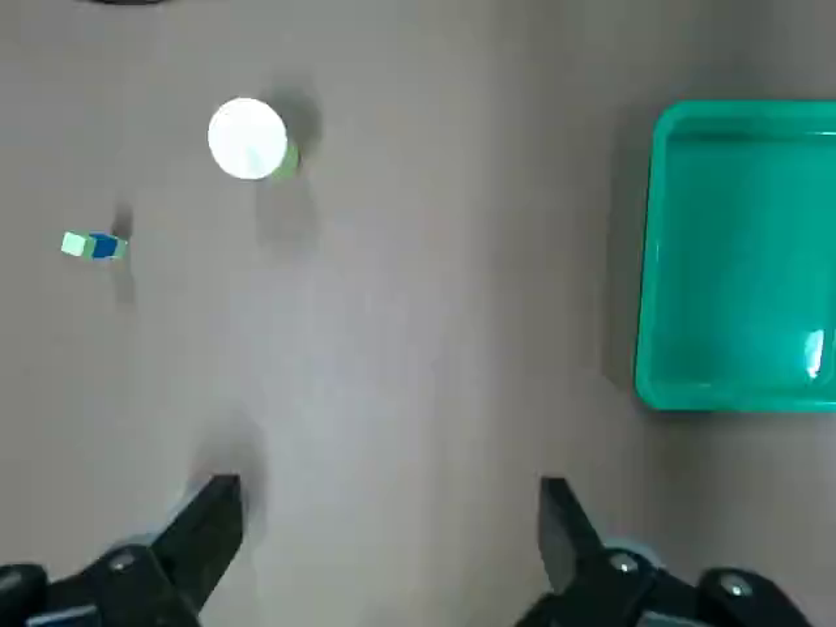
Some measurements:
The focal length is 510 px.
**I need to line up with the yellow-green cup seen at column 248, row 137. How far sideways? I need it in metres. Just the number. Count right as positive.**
-0.161

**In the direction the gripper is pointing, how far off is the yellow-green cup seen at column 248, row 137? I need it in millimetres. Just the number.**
349

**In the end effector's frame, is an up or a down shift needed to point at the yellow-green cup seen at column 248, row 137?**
up

